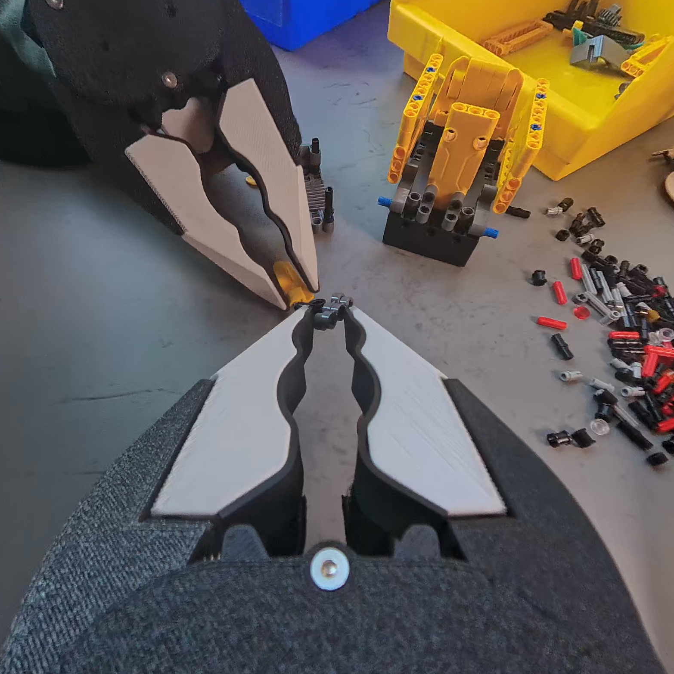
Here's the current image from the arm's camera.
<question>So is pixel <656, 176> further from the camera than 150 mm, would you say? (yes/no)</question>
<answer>Yes</answer>
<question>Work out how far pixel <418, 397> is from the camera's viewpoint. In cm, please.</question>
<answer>8.9 cm</answer>
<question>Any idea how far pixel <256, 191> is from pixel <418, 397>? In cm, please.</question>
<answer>22.0 cm</answer>
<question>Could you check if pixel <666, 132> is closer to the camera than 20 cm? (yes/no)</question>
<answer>No</answer>
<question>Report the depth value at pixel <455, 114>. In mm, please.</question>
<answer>173 mm</answer>
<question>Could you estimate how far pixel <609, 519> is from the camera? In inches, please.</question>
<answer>6.4 in</answer>
